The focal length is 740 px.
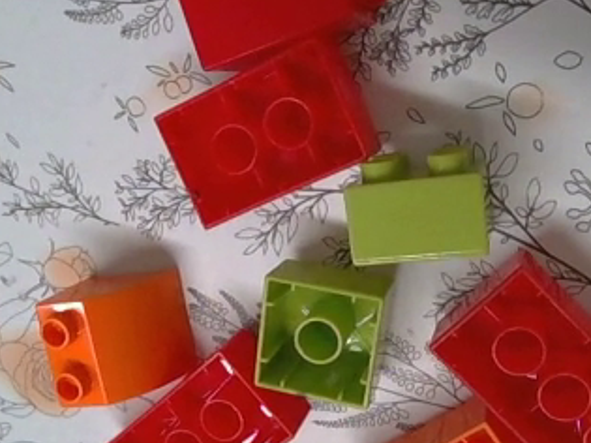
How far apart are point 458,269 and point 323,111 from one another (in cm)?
5.8

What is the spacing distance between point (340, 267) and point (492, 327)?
0.158 ft

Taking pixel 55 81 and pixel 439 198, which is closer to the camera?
pixel 439 198

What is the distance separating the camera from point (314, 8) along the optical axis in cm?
16.5

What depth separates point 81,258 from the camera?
23.1cm

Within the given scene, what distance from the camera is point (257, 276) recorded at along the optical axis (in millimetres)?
215

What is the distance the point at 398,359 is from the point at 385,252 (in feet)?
0.164

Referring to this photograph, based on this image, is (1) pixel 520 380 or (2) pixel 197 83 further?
(2) pixel 197 83

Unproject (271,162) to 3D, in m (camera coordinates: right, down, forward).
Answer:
(-0.006, -0.014, 0.184)

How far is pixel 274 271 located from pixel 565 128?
3.26 inches

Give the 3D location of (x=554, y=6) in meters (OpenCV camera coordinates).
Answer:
(0.063, -0.052, 0.180)

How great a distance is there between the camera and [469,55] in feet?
0.615

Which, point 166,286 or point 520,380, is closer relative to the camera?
point 520,380

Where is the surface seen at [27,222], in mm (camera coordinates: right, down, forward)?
(-85, 1, 234)

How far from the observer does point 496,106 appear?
0.188 m

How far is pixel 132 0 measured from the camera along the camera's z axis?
0.210 meters

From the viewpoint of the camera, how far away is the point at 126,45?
0.700 feet

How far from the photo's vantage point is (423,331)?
0.204 m

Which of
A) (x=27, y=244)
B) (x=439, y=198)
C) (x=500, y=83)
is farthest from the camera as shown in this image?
(x=27, y=244)

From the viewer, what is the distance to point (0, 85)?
0.227 m

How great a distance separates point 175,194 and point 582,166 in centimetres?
11.3

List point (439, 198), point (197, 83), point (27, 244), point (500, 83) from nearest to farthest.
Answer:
point (439, 198) < point (500, 83) < point (197, 83) < point (27, 244)

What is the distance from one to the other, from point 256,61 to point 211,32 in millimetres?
13
